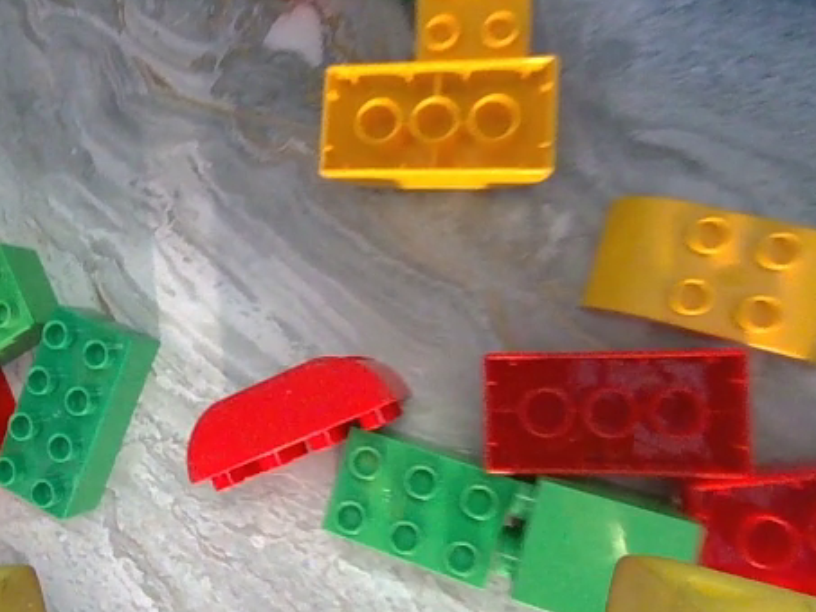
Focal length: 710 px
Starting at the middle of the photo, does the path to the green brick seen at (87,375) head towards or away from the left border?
Towards.

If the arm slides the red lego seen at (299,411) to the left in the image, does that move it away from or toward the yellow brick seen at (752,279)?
Away from.

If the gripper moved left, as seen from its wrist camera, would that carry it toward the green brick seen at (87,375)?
Yes.

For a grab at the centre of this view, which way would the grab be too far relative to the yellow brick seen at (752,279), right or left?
Left.

